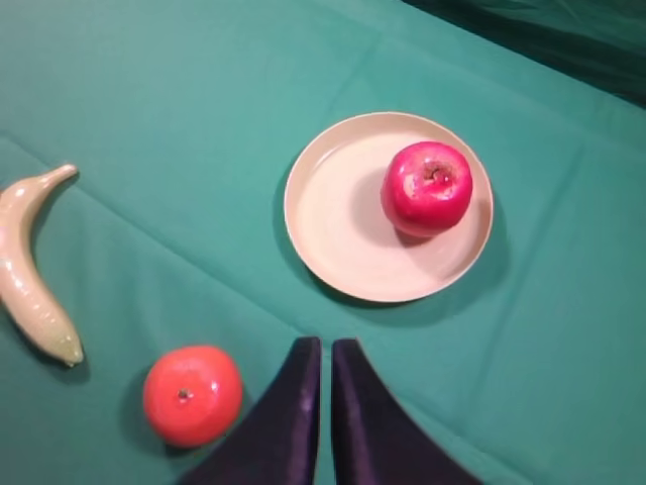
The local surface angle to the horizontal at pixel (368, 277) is 7 deg.
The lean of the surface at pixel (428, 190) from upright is 83 deg.
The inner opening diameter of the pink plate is 7 inches.
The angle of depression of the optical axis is 71 deg.
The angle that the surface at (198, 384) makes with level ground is 14 deg.
